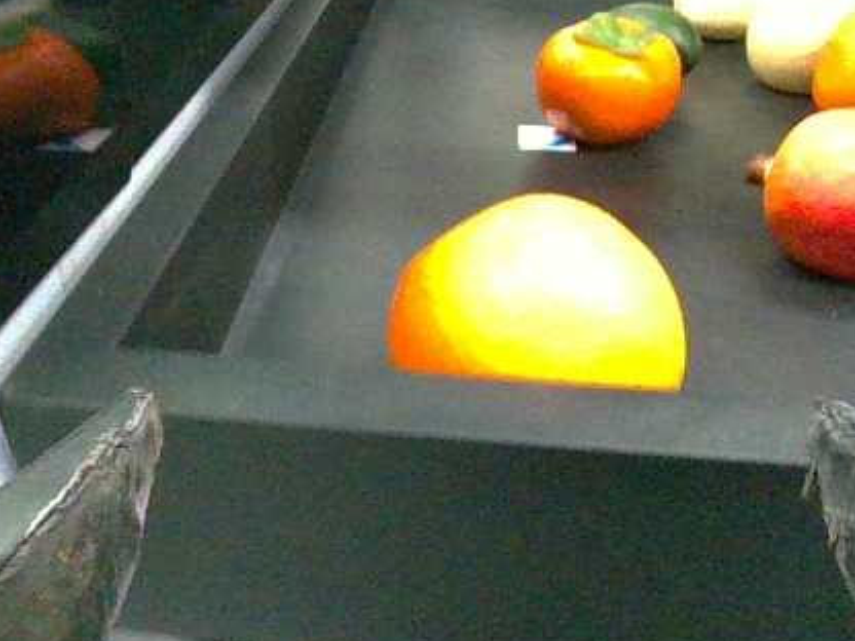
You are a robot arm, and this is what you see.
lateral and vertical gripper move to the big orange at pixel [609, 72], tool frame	11 centimeters to the right, 8 centimeters down
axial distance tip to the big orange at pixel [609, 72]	38 centimeters
